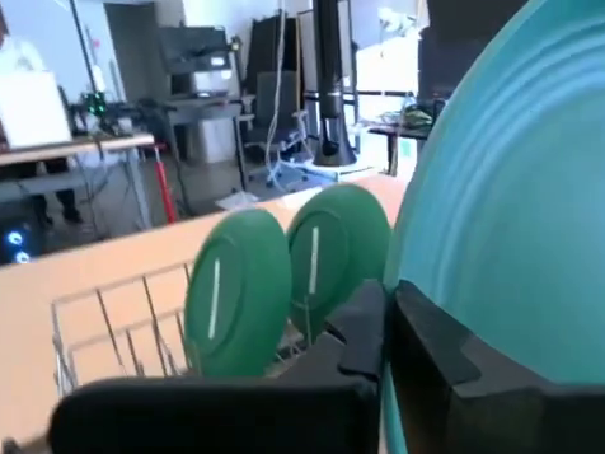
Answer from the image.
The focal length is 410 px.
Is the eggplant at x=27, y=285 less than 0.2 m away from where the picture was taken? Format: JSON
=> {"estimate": null}
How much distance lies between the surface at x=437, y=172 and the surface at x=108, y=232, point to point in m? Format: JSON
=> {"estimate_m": 3.53}
